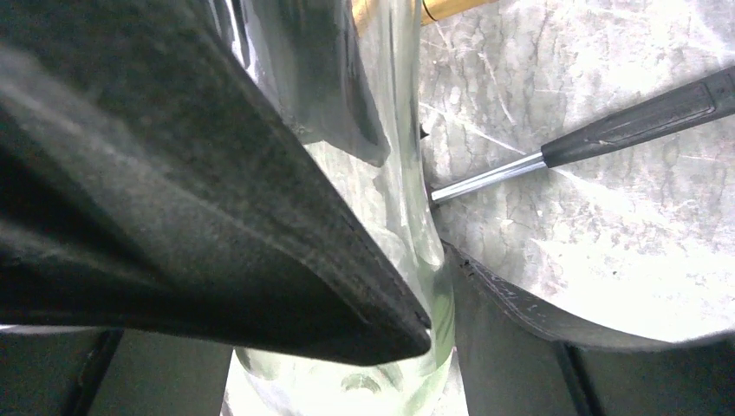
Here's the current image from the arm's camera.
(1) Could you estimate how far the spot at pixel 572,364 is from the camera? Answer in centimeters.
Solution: 5.5 cm
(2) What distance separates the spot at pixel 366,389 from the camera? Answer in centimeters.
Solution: 11.0 cm
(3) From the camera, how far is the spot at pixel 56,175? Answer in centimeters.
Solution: 3.8 cm
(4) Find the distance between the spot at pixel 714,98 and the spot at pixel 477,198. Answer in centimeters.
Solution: 11.0 cm
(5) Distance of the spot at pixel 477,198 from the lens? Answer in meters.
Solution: 0.219 m
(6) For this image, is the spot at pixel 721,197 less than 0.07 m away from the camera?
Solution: nope
